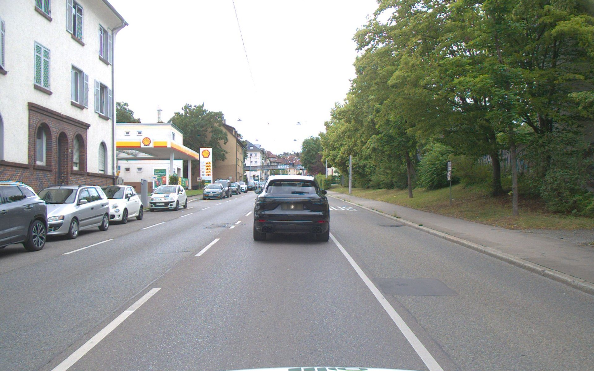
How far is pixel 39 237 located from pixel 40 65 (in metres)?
11.8

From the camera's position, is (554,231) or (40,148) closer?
(554,231)

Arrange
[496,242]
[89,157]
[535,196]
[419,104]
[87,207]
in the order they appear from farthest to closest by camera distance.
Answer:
[89,157], [419,104], [535,196], [87,207], [496,242]

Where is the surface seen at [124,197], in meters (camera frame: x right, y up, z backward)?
(-7.14, -0.56, -20.07)

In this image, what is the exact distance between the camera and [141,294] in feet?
22.0

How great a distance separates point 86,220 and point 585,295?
44.1 feet

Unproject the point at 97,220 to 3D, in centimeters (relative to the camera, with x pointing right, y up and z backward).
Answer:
(-662, -118, -1622)

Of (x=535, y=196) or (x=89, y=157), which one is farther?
(x=89, y=157)

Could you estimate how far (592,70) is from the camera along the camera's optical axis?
60.5ft

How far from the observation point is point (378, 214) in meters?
23.7

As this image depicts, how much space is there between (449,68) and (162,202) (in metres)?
17.7

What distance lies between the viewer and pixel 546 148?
669 inches

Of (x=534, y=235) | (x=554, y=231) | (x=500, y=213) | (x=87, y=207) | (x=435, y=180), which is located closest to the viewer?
(x=534, y=235)

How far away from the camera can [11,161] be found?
1886 centimetres

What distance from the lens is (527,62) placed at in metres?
19.1

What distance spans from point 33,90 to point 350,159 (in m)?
35.6

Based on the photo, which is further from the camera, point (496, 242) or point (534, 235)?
point (534, 235)

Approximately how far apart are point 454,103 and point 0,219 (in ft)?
63.2

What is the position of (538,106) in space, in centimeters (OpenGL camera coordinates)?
(821, 252, -1734)

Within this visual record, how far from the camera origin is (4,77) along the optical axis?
18350 millimetres

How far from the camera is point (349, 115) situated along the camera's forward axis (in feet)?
140

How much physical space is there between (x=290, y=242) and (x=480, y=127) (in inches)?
488

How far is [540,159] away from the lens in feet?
60.1
